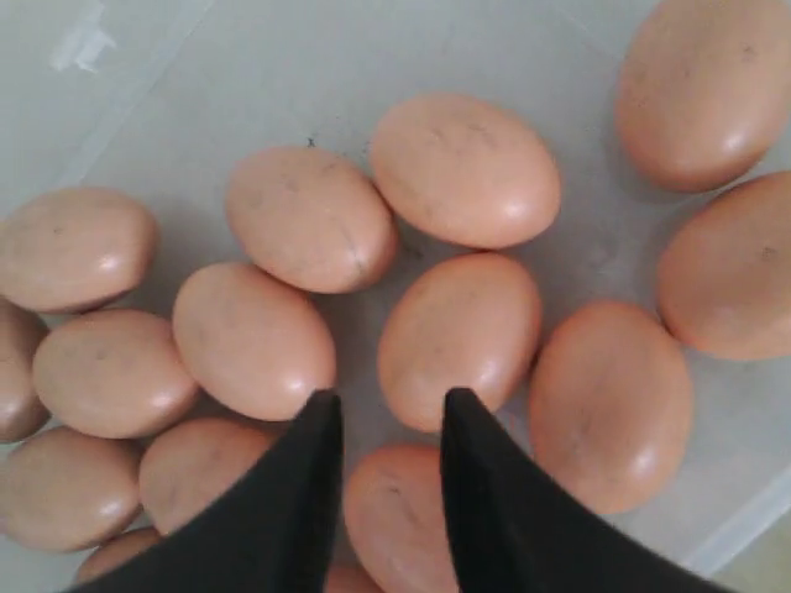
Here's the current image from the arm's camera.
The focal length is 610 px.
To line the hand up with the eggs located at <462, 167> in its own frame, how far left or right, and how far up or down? Right by 2.0 cm; up by 4.1 cm.
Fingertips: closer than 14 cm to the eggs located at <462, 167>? Yes.
